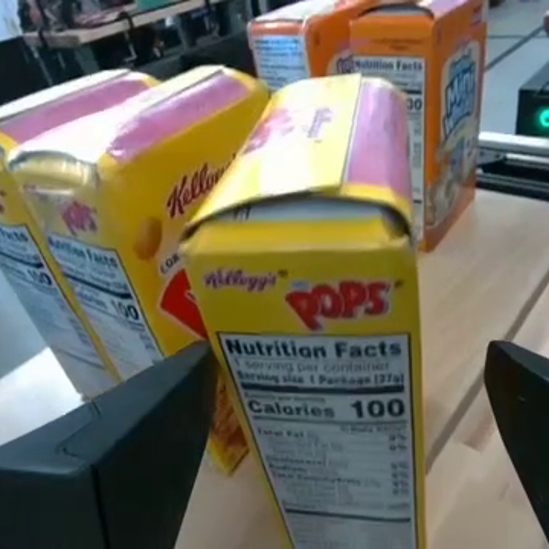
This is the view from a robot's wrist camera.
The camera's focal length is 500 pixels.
A crop window starts centred on the image; to bring it closer to the yellow box located at 118,173, should it slide right or left? Return JSON.
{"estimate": "left"}

Moving the yellow box located at 118,173 away from the photo's centre by pushing: which side is the pusher on, right or left? Return JSON.
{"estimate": "right"}

